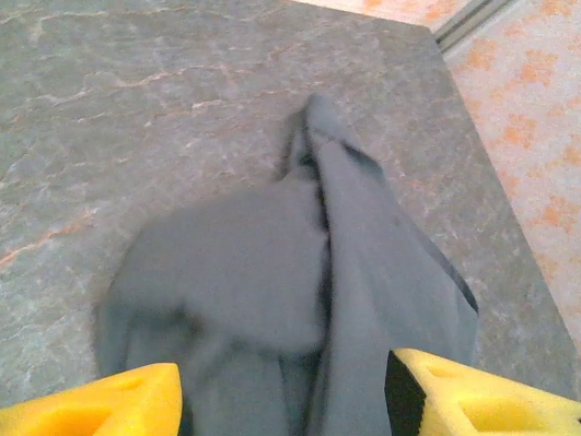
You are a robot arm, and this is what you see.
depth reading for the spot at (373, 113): 54.0 cm
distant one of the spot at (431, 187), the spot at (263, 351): The spot at (431, 187)
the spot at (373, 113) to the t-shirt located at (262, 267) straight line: 28.6 cm
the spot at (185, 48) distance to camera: 40.9 cm
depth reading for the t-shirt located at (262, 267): 34.9 cm
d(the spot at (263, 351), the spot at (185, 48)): 28.9 cm
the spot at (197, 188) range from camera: 36.3 cm
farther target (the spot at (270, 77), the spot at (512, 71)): The spot at (512, 71)
